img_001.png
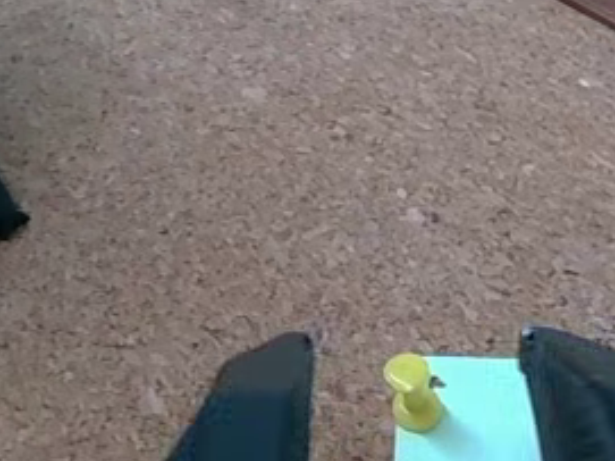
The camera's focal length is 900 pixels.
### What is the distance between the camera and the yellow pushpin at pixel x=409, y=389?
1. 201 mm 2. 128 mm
2

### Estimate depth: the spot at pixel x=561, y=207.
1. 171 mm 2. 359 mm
1

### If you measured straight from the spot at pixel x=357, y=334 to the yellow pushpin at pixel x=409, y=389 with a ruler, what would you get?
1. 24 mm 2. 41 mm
1

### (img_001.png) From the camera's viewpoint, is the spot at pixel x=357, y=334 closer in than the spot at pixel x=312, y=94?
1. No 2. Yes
2

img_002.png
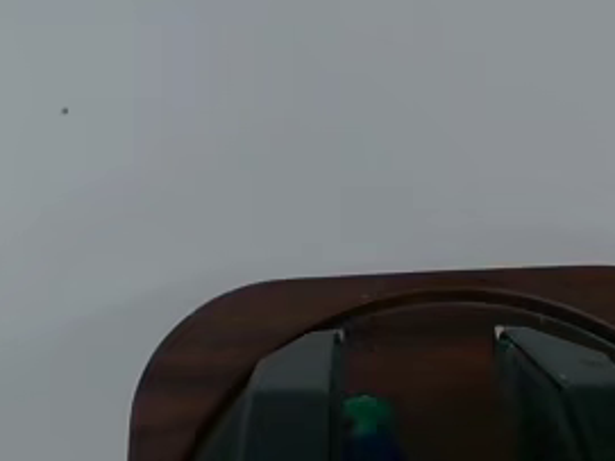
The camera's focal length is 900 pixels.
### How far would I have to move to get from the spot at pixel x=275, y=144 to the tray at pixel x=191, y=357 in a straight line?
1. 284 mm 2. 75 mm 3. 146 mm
2

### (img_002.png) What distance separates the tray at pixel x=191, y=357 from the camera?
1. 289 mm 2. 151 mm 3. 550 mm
2

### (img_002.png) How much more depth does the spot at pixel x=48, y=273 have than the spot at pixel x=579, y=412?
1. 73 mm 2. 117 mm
2

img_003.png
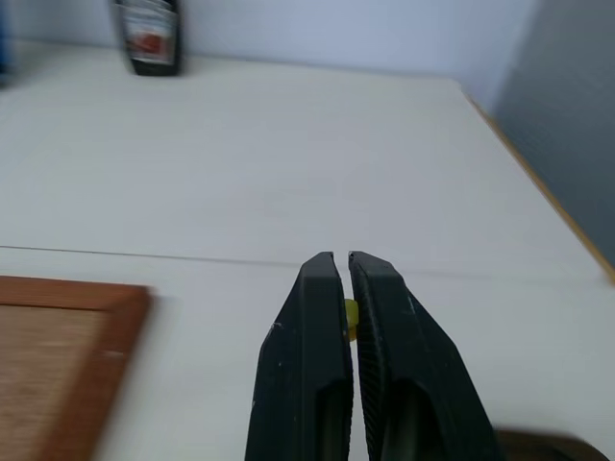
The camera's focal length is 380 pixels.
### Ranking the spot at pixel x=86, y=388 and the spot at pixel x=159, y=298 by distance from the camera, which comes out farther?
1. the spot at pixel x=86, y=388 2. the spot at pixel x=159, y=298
2

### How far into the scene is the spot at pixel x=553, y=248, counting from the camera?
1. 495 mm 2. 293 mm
2

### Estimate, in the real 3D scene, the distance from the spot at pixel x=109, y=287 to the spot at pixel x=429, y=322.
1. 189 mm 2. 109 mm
1

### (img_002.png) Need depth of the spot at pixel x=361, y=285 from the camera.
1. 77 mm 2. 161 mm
2

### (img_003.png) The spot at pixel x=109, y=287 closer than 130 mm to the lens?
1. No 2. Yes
1

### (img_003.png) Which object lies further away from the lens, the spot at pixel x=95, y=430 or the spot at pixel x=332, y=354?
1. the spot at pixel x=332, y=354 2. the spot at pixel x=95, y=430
2

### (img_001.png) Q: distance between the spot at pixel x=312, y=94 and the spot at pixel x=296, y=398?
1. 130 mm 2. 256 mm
1

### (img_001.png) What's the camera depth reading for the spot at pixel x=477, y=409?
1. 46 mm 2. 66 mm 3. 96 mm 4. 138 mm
4

